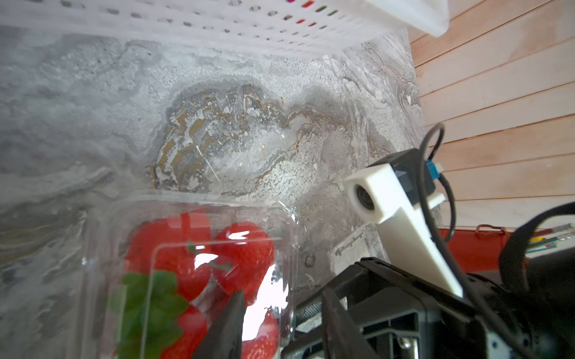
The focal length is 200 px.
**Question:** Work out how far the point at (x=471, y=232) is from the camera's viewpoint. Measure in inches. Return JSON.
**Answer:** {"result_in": 14.3}

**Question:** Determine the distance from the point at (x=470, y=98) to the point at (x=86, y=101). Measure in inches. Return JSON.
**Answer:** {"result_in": 24.5}

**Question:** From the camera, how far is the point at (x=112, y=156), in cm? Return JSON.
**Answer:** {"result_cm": 10.4}

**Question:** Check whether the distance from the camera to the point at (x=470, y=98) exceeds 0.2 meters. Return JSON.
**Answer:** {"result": true}

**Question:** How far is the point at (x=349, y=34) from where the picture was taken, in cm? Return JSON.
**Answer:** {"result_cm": 14.7}

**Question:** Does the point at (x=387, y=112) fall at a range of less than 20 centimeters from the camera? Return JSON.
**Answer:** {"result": false}

